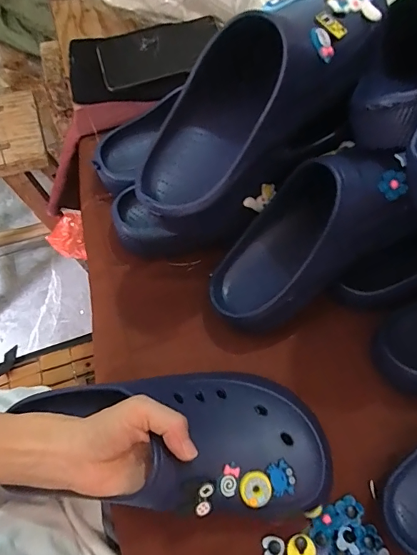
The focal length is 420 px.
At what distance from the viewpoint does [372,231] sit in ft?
1.229

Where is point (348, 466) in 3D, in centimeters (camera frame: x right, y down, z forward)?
(13.5, 18.2, 41.2)

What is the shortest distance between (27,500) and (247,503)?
20.4 centimetres

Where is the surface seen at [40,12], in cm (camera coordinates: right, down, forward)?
(-60.0, -94.6, 148.4)

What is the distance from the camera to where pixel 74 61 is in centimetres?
58.6

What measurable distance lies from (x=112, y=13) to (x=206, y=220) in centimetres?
41.6

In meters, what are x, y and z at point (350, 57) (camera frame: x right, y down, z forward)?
(0.120, -0.186, 0.350)

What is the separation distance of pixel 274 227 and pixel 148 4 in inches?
15.75

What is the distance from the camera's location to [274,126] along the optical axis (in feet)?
1.078

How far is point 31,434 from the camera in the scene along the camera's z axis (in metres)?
0.321

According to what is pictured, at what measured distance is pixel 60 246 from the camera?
2.862ft

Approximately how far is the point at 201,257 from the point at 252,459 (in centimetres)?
22.6

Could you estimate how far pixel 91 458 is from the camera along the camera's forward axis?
30.5cm

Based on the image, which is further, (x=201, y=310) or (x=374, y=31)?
(x=201, y=310)

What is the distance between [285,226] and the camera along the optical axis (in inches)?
16.91

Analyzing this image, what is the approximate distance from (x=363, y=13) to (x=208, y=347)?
336mm

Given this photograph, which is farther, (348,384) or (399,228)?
(348,384)

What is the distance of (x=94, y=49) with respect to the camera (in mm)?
582

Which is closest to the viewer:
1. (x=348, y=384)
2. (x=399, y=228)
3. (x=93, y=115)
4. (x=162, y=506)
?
(x=162, y=506)

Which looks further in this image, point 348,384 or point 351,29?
point 348,384

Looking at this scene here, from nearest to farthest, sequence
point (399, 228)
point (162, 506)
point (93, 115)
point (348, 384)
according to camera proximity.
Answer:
point (162, 506) < point (399, 228) < point (348, 384) < point (93, 115)

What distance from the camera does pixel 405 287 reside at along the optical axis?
43.4 cm

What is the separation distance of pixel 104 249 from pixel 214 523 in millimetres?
296
